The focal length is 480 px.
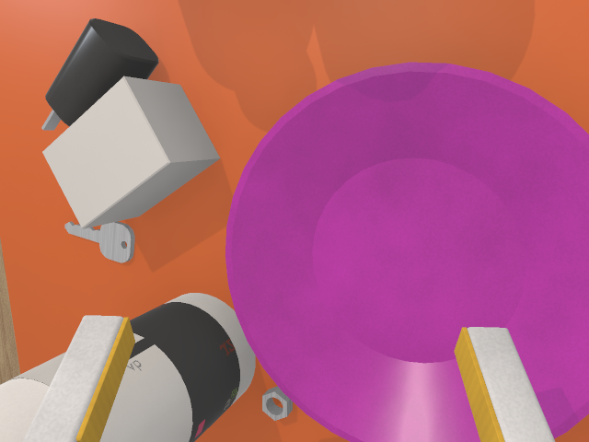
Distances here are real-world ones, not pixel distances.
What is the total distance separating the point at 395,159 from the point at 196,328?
10.9cm

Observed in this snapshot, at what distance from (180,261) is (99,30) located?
0.11m

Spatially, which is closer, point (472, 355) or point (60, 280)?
point (472, 355)

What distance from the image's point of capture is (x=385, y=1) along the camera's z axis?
0.18m

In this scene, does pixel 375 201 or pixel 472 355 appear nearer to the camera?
pixel 472 355

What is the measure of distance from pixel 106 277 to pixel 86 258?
1.6cm

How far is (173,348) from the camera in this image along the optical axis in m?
0.19

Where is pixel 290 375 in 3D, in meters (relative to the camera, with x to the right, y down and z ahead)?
(-0.002, 0.065, 0.203)

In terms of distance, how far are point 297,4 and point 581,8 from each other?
0.10 meters

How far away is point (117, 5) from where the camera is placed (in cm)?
23.1

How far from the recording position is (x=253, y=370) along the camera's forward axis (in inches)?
9.15

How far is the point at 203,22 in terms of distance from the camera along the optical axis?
21.4 centimetres

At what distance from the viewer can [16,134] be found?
27.3 cm

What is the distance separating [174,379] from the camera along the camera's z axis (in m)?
0.18

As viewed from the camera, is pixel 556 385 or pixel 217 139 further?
pixel 217 139

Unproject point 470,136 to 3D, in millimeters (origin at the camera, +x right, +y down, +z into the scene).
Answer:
(61, -29, 168)

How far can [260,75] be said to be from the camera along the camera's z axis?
208mm
